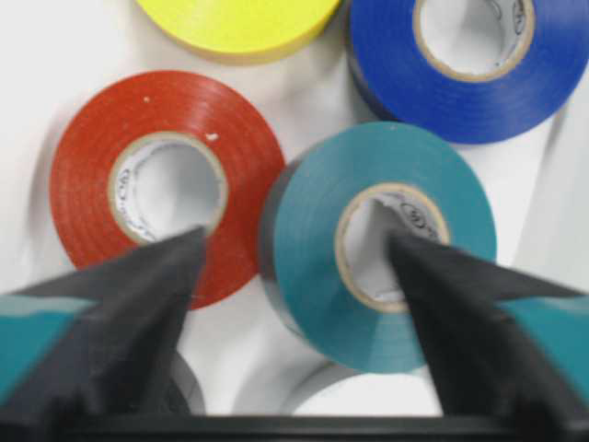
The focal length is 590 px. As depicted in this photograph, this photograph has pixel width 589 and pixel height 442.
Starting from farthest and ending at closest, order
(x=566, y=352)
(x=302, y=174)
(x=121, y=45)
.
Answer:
1. (x=121, y=45)
2. (x=302, y=174)
3. (x=566, y=352)

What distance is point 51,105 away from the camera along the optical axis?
18.8 cm

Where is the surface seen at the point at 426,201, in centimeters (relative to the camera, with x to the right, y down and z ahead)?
(4.0, -0.4, 16.4)

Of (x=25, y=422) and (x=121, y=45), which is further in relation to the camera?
(x=121, y=45)

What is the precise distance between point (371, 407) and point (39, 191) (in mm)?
126

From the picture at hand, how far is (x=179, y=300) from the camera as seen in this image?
14.6cm

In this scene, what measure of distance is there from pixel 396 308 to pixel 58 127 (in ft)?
0.39

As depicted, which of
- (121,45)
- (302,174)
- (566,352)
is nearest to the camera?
(566,352)

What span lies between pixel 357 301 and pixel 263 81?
0.257ft

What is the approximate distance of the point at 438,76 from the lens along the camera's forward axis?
173mm

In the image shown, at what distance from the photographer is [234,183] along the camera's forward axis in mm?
170

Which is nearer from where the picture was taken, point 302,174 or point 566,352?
point 566,352

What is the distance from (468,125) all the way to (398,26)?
3.6 cm

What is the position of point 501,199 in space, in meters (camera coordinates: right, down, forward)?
(0.073, -0.006, 0.196)

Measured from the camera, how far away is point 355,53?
0.567 feet

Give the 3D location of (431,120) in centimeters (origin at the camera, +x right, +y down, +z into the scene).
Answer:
(4.4, -2.9, 17.3)

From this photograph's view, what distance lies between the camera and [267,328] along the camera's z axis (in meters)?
0.20

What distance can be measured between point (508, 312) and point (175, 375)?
11.9 cm

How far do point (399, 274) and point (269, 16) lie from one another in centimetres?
8.2

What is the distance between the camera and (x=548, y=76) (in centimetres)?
17.3

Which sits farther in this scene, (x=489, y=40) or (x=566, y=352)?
(x=489, y=40)

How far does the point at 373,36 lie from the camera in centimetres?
17.2

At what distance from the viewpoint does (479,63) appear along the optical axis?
0.624 feet
